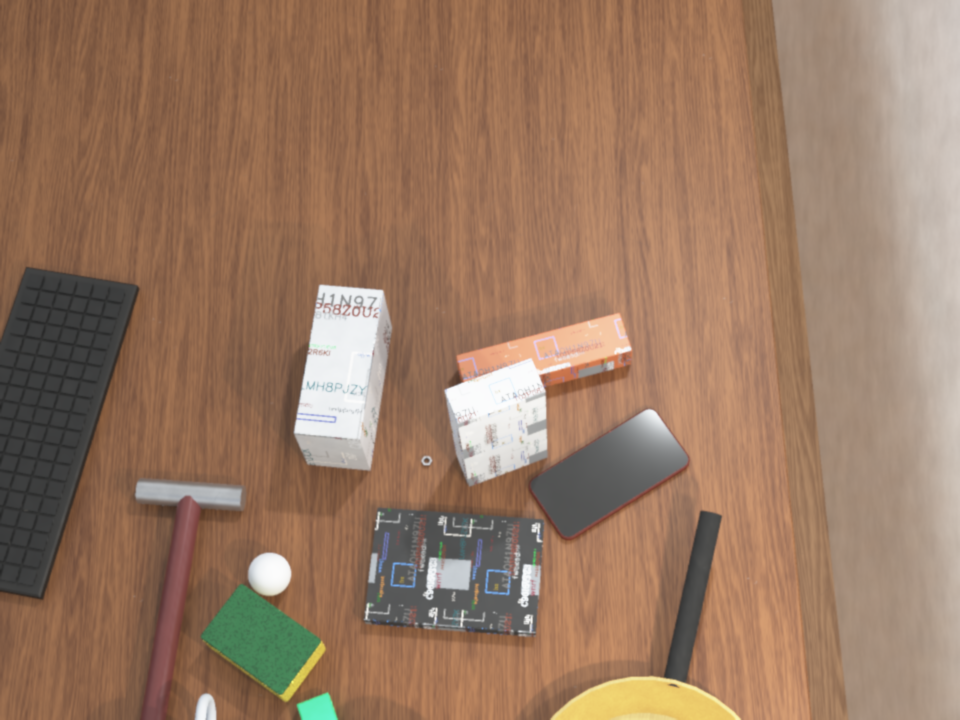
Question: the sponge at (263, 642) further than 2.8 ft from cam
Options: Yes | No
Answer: Yes

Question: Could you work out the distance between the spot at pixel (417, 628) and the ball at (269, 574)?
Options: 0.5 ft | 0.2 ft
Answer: 0.5 ft

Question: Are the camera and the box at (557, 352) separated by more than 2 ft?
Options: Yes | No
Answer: Yes

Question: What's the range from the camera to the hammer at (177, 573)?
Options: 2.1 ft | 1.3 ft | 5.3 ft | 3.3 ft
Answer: 5.3 ft

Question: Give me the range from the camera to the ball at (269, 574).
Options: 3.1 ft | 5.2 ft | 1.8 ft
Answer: 5.2 ft

